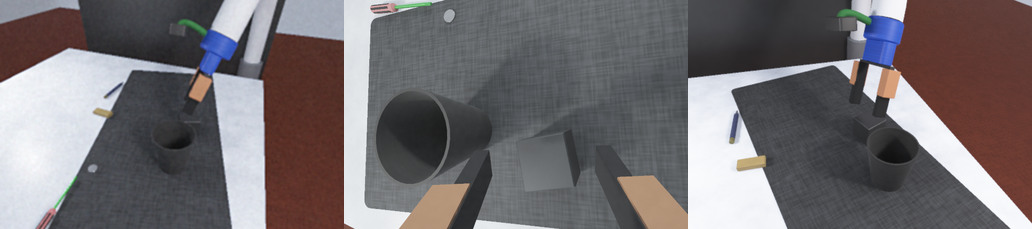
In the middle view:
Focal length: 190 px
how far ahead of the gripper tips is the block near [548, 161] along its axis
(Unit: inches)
0.7

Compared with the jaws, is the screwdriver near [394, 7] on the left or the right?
left

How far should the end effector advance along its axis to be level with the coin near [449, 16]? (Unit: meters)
0.175

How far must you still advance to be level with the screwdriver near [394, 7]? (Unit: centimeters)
20.7

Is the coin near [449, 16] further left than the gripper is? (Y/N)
Y

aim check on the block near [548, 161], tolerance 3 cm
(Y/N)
Y

